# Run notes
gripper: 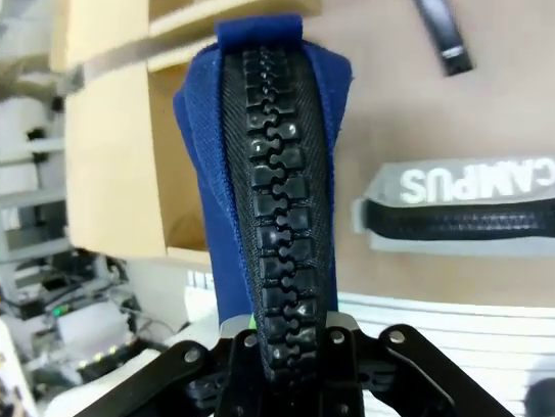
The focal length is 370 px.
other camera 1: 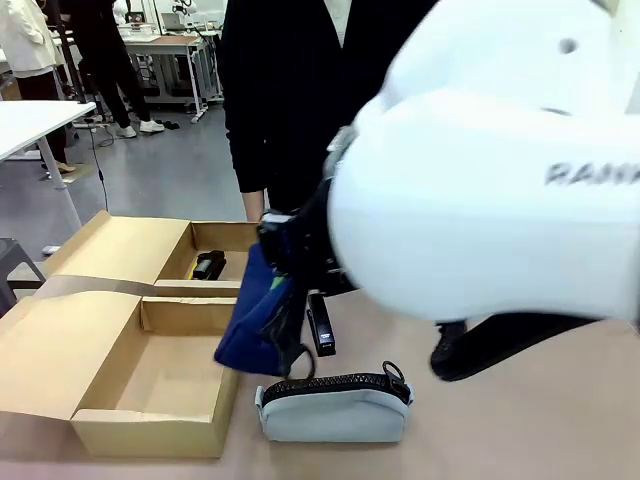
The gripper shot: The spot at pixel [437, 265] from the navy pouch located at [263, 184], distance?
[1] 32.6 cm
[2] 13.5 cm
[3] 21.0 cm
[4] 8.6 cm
1
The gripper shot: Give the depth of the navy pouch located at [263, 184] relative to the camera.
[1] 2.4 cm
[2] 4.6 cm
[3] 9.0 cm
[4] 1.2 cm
3
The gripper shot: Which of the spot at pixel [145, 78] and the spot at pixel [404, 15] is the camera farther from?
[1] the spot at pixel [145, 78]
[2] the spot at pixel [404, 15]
1
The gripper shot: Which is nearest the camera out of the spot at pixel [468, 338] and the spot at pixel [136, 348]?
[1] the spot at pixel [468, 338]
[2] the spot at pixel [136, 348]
1
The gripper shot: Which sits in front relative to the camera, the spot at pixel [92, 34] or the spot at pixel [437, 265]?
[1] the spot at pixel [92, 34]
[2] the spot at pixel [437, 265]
2
